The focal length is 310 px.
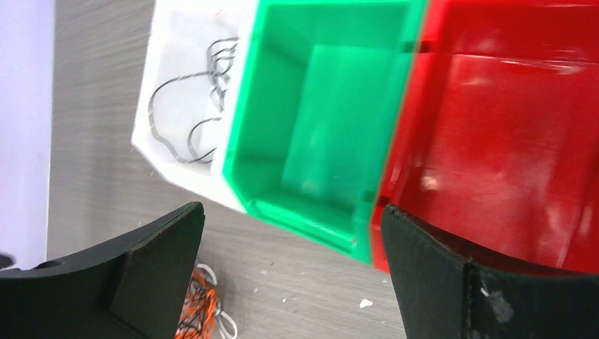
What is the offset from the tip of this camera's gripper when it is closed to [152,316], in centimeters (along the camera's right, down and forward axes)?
(-4.3, 2.8, -5.1)

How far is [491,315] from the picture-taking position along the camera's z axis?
0.066m

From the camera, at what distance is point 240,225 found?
329 millimetres

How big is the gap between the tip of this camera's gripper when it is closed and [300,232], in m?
0.107

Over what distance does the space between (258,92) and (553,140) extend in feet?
0.677

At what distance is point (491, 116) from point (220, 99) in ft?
0.844

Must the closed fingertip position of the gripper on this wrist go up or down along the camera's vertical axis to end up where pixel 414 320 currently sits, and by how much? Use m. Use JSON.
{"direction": "down", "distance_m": 0.034}

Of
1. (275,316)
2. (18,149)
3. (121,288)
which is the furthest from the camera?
(18,149)

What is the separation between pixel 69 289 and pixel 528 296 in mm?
90

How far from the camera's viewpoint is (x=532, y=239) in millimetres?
204

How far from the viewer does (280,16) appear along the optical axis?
8.93 inches

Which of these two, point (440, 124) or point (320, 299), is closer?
point (440, 124)

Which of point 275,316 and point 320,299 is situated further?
point 275,316

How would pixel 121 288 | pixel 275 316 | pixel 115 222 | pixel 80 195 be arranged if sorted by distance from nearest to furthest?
pixel 121 288 < pixel 275 316 < pixel 115 222 < pixel 80 195

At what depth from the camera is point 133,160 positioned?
0.425 metres

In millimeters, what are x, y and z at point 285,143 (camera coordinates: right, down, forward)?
(-9, -28, 287)

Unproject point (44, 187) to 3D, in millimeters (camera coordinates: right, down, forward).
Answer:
(-517, 29, 620)

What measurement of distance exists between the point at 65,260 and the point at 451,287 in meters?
0.104

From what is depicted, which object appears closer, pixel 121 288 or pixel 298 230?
pixel 121 288

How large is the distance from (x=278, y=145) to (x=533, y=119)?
7.55 inches

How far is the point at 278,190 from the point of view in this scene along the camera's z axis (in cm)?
29.5

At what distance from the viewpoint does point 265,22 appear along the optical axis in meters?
0.221

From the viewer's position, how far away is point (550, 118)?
0.655 ft

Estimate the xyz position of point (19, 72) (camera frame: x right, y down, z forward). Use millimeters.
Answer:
(-532, -194, 581)

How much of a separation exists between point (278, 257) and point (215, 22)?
0.775 feet

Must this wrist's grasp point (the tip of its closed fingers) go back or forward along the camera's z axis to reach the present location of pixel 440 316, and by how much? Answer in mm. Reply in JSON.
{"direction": "back", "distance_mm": 60}

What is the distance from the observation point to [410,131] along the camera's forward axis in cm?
17.3
